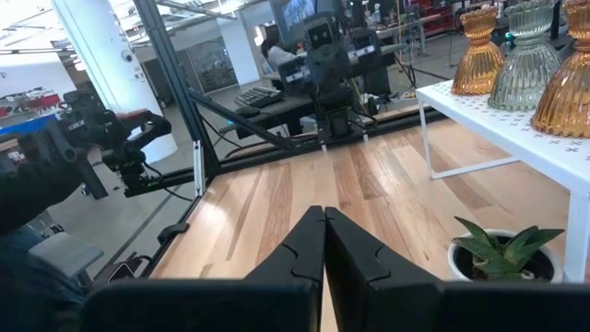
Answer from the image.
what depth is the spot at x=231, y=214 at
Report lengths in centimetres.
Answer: 58.5 cm
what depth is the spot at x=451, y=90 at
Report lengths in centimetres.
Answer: 38.7 cm
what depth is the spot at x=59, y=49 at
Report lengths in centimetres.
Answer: 354.7 cm
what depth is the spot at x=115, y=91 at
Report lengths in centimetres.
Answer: 338.4 cm
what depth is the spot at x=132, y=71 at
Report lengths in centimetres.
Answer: 342.1 cm
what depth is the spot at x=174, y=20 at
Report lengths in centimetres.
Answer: 387.9 cm
